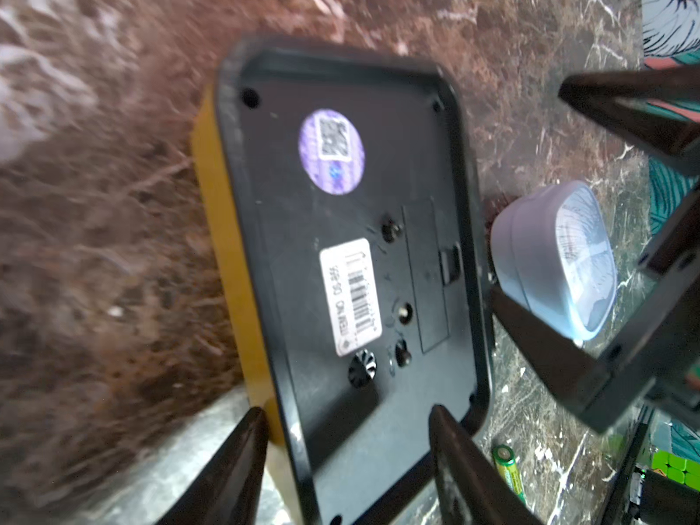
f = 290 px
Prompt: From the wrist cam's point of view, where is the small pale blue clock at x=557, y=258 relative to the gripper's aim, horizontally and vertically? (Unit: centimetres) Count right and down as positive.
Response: 12.4, -0.8

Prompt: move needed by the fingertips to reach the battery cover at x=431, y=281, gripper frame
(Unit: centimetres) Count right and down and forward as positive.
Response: 3.4, -2.6, 3.8

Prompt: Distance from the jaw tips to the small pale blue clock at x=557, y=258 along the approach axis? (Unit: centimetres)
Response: 9.1

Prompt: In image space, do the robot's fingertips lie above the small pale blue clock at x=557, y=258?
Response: no

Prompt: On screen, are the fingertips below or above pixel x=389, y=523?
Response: above

